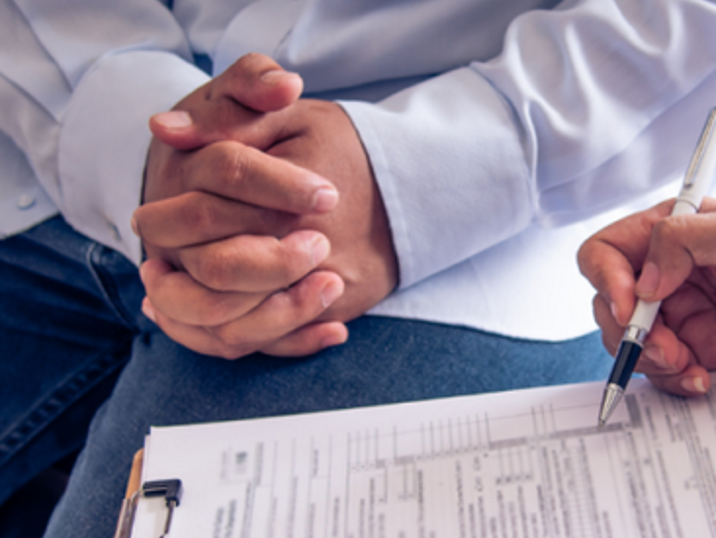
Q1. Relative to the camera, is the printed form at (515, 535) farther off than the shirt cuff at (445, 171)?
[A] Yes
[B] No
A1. B

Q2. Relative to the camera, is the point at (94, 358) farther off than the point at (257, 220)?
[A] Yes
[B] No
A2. A

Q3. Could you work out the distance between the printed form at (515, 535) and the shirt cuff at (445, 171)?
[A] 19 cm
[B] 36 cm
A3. A

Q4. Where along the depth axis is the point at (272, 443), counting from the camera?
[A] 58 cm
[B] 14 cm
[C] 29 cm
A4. A

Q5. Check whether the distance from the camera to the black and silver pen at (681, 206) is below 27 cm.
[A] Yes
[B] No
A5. B

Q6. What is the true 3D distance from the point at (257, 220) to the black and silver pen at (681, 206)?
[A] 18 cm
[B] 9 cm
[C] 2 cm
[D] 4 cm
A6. A

